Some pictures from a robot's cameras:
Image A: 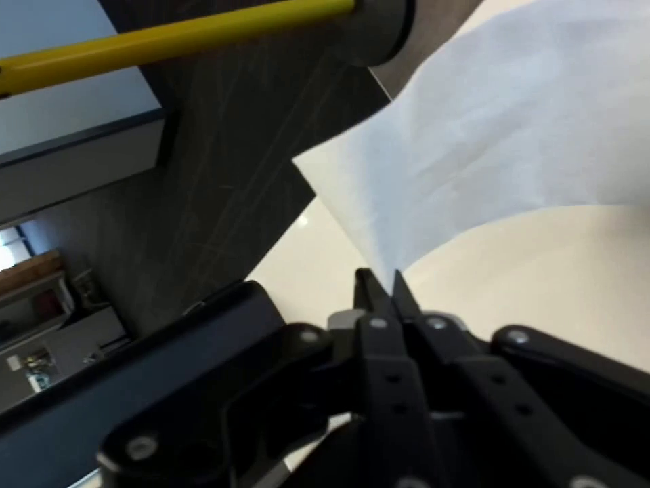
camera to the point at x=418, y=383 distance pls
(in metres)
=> 0.1 metres
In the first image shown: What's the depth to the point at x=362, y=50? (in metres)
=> 1.4 metres
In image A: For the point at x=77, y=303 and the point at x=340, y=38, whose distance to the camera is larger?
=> the point at x=77, y=303
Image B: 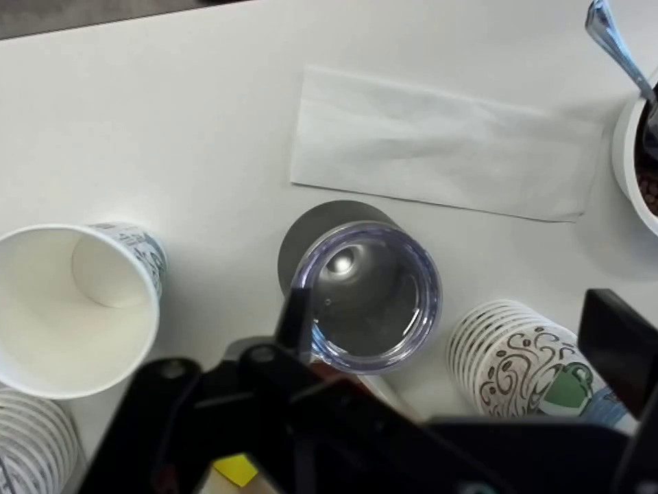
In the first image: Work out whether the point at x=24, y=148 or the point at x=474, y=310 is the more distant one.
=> the point at x=24, y=148
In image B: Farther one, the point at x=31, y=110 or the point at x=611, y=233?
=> the point at x=611, y=233
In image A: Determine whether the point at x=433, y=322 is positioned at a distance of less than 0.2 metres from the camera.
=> yes
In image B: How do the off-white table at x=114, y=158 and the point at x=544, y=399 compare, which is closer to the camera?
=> the point at x=544, y=399
